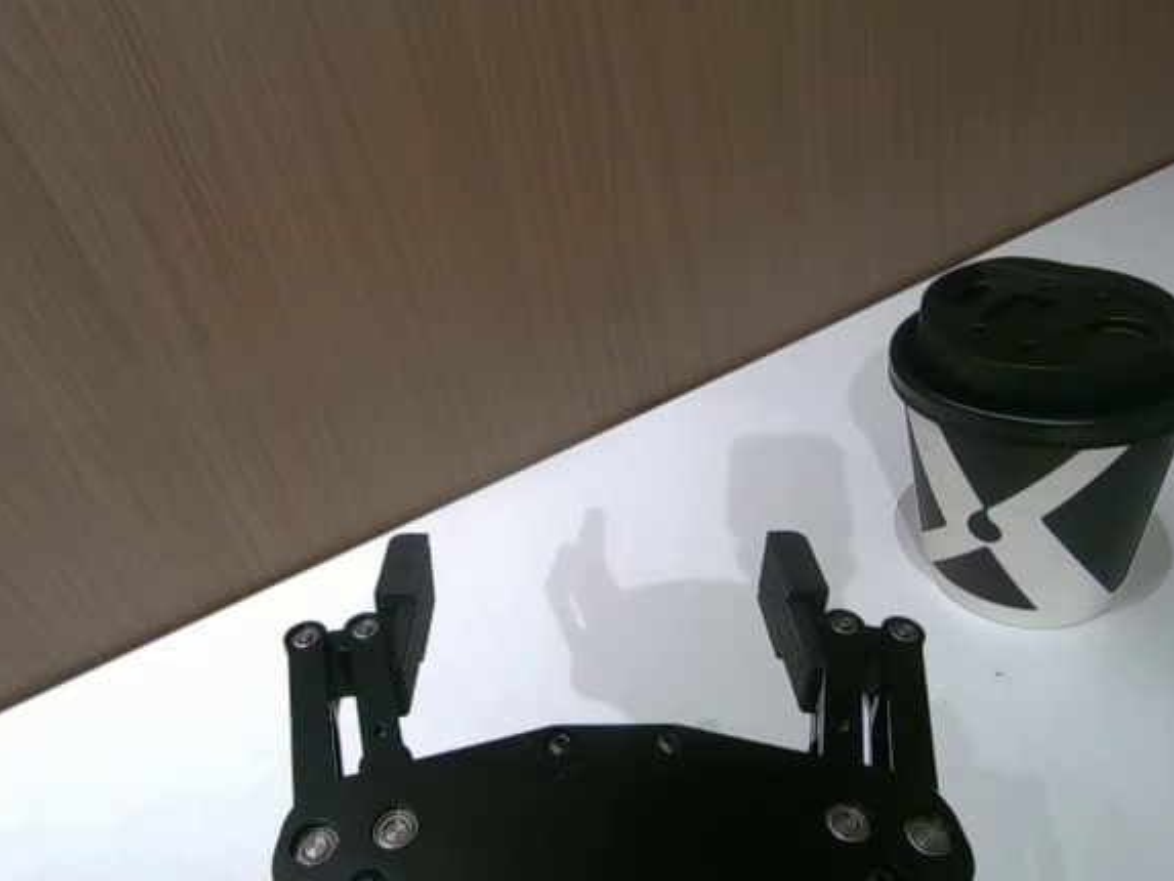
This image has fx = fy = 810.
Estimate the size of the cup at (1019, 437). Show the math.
Physical size ~ 12.1 cm
Edge pixels: (945, 590), (1102, 268)
Apparent size = sqrt((1102 - 945)**2 + (590 - 268)**2) = 358 px
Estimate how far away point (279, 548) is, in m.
0.382
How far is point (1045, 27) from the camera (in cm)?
47.3
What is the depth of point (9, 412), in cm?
30.5
